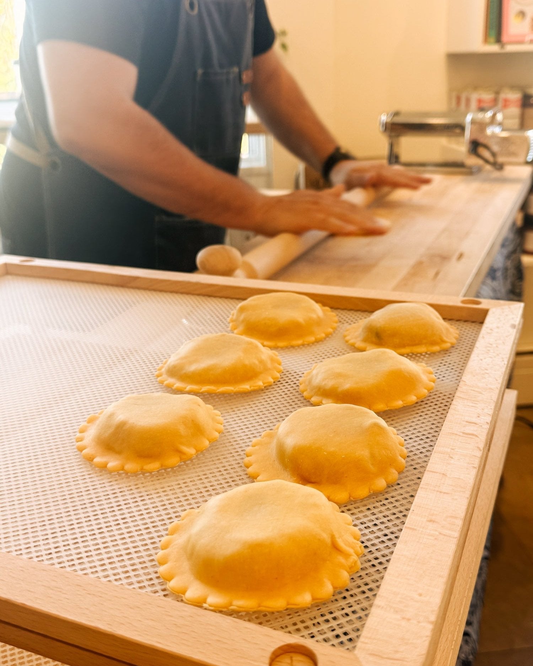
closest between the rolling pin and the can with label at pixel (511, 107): The rolling pin.
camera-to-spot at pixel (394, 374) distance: 36.0 inches.
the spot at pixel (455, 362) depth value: 37.9 inches.
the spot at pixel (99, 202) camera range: 54.7 inches.
